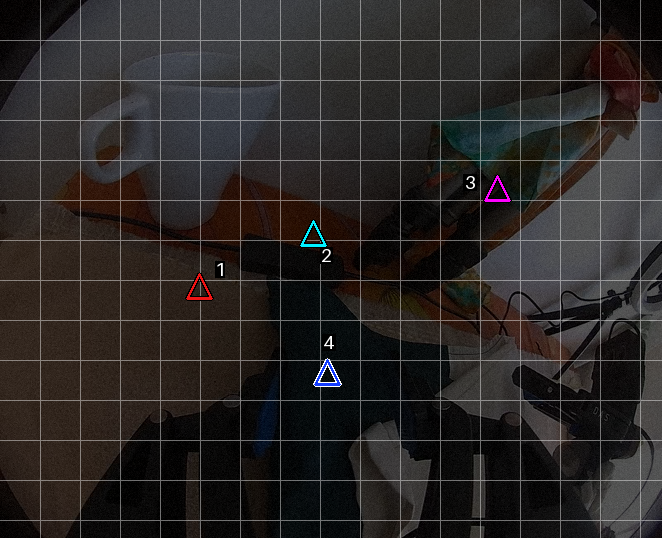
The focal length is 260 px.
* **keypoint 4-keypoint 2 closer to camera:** Keypoint 4
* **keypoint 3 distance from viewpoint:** 0.120 m
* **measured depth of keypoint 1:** 0.118 m
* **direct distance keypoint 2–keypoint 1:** 0.101 m
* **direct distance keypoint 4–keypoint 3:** 0.141 m
